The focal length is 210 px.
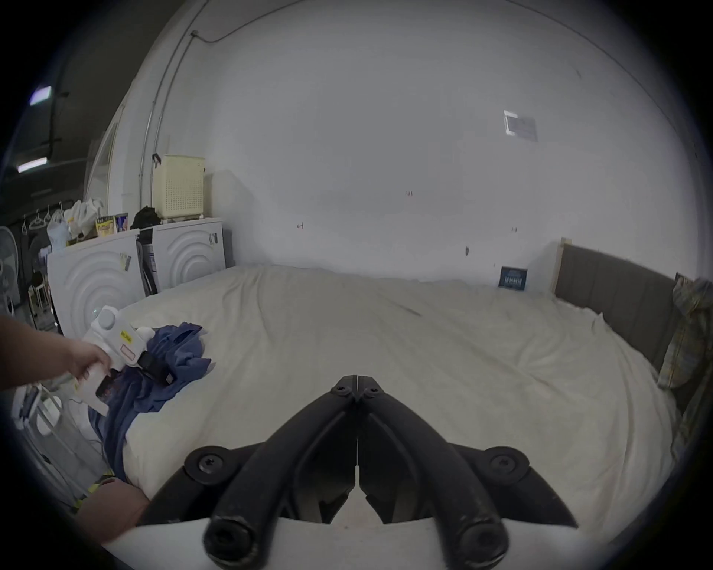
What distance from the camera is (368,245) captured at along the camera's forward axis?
1165mm

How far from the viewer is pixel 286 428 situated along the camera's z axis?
6.3cm

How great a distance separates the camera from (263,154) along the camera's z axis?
1167 mm

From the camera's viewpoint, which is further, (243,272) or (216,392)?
(243,272)

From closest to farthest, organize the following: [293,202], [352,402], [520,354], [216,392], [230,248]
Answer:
[352,402], [216,392], [520,354], [293,202], [230,248]

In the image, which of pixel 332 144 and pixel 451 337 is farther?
pixel 332 144

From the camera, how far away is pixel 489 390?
0.327 m

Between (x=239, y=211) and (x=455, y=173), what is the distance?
1437 mm

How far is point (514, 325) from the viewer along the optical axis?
54.9 cm

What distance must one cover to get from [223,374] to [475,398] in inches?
19.64

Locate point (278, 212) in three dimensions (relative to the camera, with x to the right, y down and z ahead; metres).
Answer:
(-0.502, -0.476, 1.256)

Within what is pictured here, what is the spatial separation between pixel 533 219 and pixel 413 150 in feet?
2.510

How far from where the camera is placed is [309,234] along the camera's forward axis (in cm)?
124.1

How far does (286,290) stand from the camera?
2.755 feet

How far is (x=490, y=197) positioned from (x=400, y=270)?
644 mm

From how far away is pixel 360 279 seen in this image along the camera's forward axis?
3.346ft

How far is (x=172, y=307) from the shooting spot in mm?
609

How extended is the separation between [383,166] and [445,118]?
1.505ft

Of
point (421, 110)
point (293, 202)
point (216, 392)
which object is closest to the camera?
point (216, 392)

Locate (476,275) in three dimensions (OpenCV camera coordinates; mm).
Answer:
(663, -58, 1044)

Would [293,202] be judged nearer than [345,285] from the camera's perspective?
No

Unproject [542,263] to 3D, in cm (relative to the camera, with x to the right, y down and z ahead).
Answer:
(107.4, -12.7, 90.5)

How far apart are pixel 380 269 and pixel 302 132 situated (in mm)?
993
